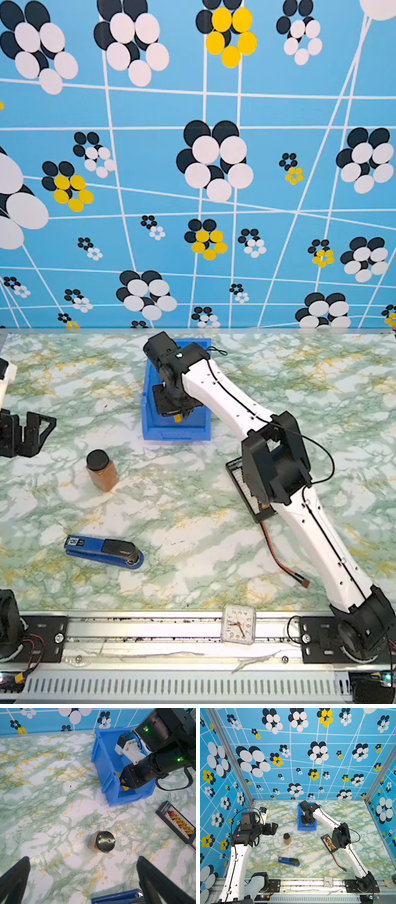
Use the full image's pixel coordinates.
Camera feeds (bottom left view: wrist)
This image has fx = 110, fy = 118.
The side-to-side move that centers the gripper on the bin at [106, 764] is 8 cm to the right.
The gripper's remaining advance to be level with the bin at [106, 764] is 31 cm.
